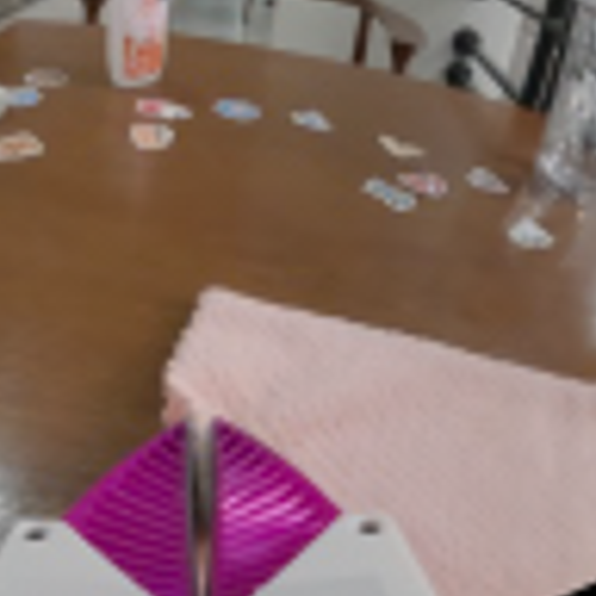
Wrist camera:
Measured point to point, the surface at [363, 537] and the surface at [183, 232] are 23.2 cm apart.
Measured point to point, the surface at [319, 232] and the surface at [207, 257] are 7.6 cm apart.
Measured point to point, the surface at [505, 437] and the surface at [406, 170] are 25.1 cm apart.
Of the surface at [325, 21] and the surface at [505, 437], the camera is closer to the surface at [505, 437].
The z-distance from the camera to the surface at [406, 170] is 41.7 cm.
